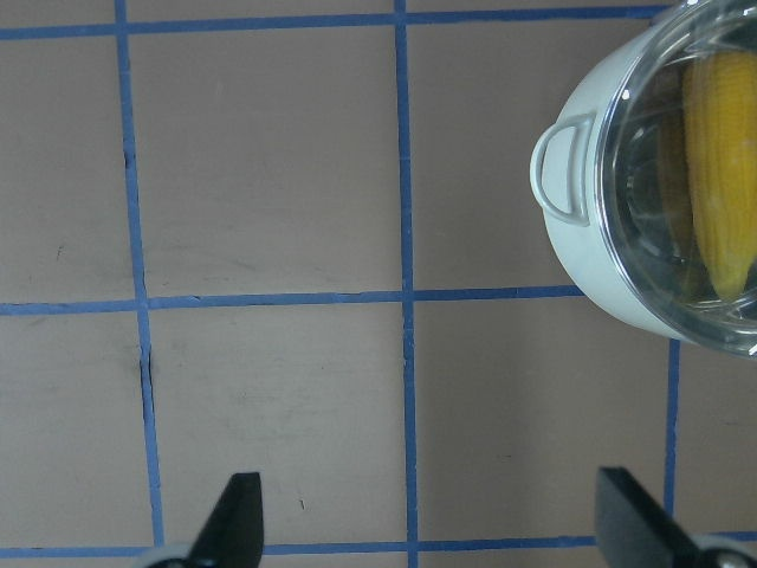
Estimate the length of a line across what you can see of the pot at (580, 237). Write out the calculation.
True size ≈ 20.3 cm
Edge pixels: (642, 32), (642, 328)
Size in pixels = 328 − 32 = 296 px
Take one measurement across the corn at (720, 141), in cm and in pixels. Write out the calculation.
True size ≈ 17.7 cm
Edge pixels: (720, 53), (720, 297)
Size in pixels = 297 − 53 = 244 px
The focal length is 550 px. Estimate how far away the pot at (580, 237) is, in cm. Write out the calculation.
Distance from the camera = focal length × true size / size in pixels = 550 × 20.3 / 296 = 37.7 cm
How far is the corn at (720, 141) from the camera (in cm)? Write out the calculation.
Distance from the camera = focal length × true size / size in pixels = 550 × 17.7 / 244 = 39.9 cm
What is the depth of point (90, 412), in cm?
50.6
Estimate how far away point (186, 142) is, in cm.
47.8
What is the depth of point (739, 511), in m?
0.511
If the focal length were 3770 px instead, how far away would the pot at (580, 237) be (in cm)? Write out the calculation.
Distance from the camera = focal length × true size / size in pixels = 3770 × 20.3 / 296 = 258.6 cm
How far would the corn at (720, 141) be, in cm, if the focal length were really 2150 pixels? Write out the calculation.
Distance from the camera = focal length × true size / size in pixels = 2150 × 17.7 / 244 = 156.0 cm
